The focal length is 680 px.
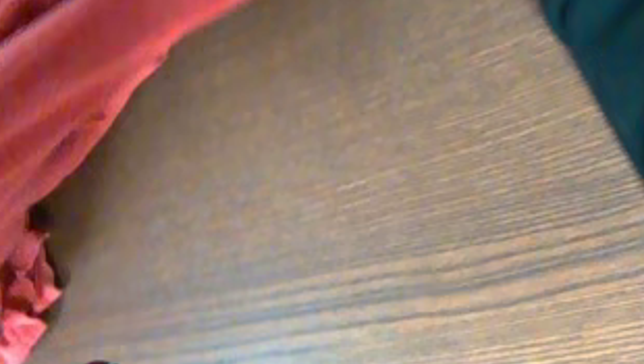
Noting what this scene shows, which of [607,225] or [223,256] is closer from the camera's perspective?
[607,225]

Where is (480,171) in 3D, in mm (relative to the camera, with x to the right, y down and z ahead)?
(67, -4, 277)

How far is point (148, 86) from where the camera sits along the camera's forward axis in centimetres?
36.7

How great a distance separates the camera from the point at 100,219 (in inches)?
15.85

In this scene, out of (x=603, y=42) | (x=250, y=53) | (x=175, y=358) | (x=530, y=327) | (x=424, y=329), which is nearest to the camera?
(x=603, y=42)

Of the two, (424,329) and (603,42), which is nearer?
(603,42)

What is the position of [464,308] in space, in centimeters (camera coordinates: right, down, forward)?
(6.3, 5.5, 29.2)

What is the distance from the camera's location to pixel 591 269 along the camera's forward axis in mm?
259

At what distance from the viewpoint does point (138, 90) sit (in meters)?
0.37

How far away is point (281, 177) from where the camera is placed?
0.33 metres

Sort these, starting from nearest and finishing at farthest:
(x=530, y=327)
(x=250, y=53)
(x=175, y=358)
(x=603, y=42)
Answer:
(x=603, y=42) → (x=530, y=327) → (x=250, y=53) → (x=175, y=358)

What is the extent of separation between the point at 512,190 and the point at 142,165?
8.07 inches

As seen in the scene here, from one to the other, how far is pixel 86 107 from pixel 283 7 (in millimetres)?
98

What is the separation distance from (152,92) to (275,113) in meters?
0.08

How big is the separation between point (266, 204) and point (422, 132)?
0.301 ft

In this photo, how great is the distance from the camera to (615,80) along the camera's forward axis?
0.23m

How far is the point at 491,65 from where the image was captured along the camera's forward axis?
0.878 ft

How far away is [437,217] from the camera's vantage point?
291 mm

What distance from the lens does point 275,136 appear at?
0.33 m

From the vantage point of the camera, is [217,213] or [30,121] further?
[217,213]

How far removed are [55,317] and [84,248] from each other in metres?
0.06

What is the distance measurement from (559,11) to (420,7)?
6.3cm

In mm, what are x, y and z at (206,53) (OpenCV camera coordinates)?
(-56, -65, 343)
